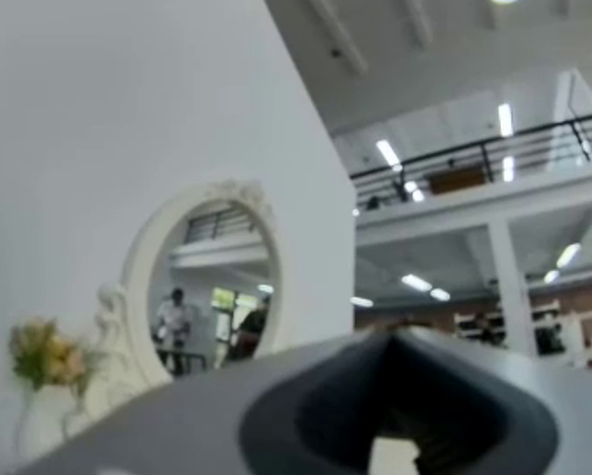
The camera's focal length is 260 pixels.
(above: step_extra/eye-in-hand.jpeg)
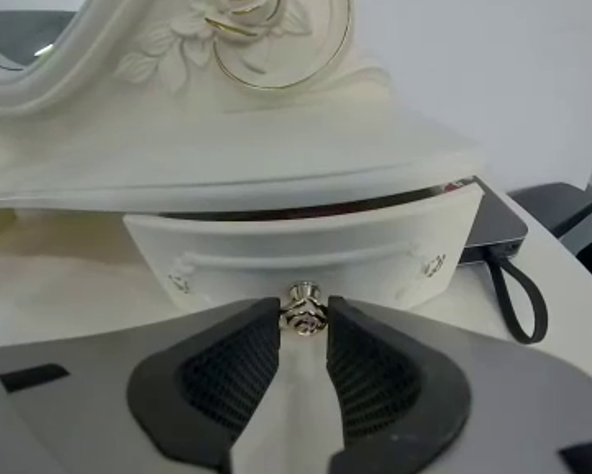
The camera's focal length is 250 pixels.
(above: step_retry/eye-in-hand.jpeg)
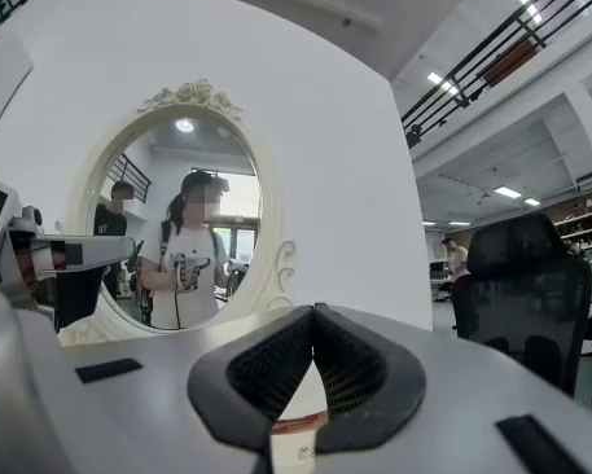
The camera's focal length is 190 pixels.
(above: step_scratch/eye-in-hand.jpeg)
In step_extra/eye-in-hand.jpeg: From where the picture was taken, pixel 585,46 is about 182cm away.
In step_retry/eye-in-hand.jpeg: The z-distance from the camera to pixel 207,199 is 9cm.
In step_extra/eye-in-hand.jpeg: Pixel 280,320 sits 92cm from the camera.
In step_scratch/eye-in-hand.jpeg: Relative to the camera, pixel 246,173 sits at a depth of 49cm.
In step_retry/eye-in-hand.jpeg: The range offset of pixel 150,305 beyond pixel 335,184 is 7cm.
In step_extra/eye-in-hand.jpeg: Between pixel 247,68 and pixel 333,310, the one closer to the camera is pixel 247,68.
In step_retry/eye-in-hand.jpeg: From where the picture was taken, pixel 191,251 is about 12cm away.
